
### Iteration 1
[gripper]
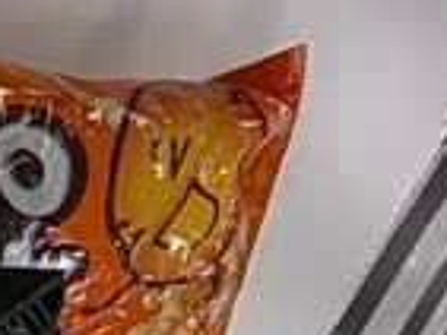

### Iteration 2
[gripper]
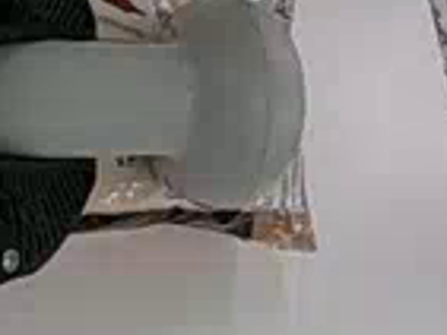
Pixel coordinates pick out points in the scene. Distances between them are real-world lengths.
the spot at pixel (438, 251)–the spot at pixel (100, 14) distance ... 382 millimeters
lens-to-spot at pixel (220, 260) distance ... 361 millimeters
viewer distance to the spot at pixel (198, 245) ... 353 millimeters
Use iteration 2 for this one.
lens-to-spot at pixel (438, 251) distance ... 546 millimeters
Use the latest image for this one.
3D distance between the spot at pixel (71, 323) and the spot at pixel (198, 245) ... 82 millimeters
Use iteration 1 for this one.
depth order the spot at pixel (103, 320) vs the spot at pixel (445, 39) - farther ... the spot at pixel (445, 39)
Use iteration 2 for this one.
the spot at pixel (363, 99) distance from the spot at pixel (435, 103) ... 136 millimeters
